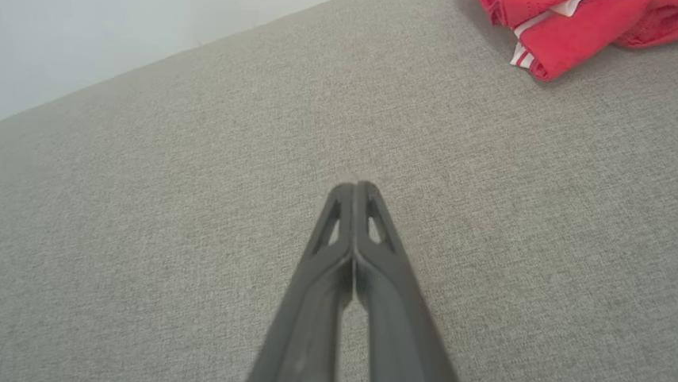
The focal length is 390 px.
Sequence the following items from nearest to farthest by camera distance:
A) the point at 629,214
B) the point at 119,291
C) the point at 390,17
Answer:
the point at 629,214 → the point at 119,291 → the point at 390,17

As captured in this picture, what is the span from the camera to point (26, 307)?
226 mm

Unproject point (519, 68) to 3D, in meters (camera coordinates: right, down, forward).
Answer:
(0.104, -0.070, 0.212)

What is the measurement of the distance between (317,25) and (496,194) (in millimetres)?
214

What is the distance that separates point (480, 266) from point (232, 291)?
0.365 feet

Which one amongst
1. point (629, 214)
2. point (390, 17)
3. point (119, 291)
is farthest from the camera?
point (390, 17)

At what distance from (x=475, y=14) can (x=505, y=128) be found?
11.6 centimetres

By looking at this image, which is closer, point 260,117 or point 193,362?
point 193,362

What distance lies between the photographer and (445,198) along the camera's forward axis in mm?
180

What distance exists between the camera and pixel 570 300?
0.144 meters

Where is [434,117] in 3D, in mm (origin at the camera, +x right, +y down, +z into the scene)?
(52, -40, 208)

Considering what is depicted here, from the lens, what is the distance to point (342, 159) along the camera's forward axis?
0.691 feet

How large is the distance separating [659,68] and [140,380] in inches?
11.45

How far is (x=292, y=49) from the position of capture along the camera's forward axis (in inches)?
11.83

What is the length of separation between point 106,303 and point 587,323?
0.218 meters

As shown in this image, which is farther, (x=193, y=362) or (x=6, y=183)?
(x=6, y=183)

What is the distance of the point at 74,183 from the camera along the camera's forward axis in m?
0.278

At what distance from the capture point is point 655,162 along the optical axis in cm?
15.9

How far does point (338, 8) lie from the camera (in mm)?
320

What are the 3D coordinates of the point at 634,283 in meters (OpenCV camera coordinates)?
(0.110, 0.035, 0.140)

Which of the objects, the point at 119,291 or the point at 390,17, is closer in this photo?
the point at 119,291

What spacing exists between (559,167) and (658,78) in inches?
3.08

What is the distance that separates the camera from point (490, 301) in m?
0.152
